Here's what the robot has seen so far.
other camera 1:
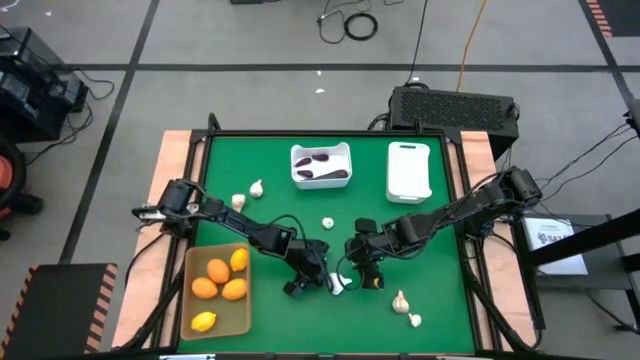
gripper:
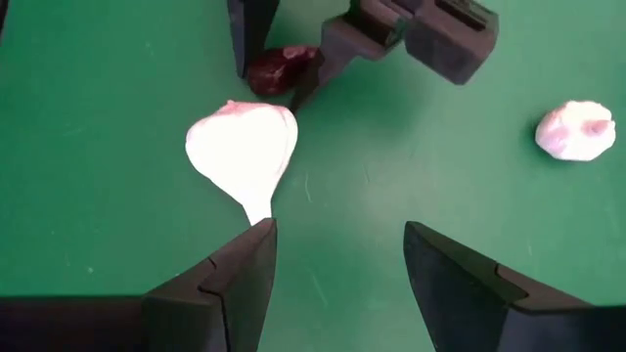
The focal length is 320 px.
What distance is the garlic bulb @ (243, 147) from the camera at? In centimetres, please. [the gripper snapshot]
16.0

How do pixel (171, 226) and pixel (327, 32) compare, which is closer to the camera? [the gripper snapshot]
pixel (327, 32)

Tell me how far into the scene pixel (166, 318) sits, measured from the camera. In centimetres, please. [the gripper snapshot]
3.8

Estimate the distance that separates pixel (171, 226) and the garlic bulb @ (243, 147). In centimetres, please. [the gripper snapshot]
8.0

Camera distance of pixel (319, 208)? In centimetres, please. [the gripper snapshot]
19.5

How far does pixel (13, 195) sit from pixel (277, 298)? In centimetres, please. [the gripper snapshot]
18.7

